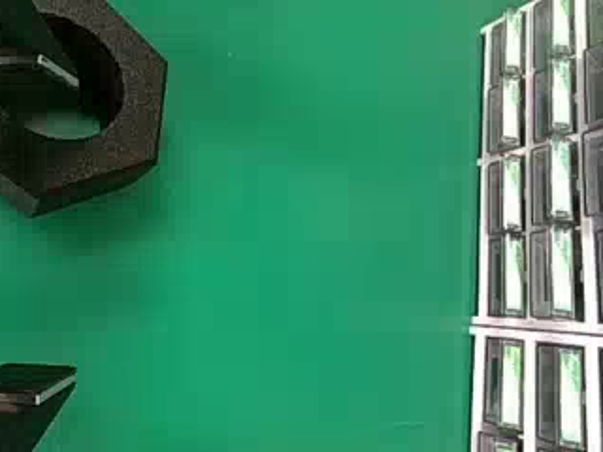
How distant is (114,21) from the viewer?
0.20 meters

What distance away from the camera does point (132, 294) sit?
23.9 centimetres

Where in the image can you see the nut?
[140, 95]

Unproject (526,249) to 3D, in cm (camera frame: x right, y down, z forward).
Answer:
(19.7, 2.1, 37.4)

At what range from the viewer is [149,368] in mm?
239

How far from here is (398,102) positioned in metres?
0.39

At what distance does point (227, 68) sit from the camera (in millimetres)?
292

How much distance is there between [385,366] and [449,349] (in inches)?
3.04

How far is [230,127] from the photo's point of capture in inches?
11.39

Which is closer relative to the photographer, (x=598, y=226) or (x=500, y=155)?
(x=598, y=226)

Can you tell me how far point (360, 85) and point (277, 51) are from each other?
0.08m

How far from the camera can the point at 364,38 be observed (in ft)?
1.22

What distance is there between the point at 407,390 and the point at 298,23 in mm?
318

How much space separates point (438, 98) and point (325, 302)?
24.3 centimetres

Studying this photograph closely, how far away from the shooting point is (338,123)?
0.34 metres

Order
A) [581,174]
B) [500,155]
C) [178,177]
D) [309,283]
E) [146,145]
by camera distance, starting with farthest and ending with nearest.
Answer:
[500,155] > [581,174] > [309,283] > [178,177] > [146,145]

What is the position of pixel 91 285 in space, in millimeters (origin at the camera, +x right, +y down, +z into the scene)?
(-122, 35, 226)

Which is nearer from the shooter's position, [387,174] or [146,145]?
[146,145]
